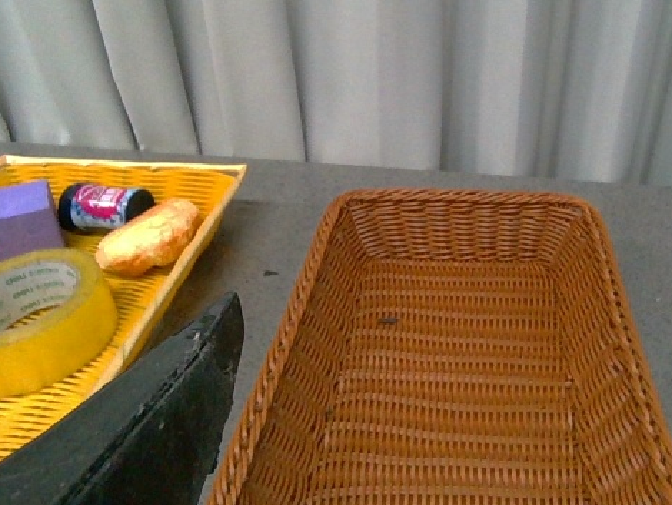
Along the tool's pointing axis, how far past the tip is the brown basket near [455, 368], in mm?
221 mm.

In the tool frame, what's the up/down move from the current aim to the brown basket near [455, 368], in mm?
Down 266 mm.

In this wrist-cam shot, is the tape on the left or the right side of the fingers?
Left.

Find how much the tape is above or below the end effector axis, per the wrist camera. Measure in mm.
Down 244 mm.

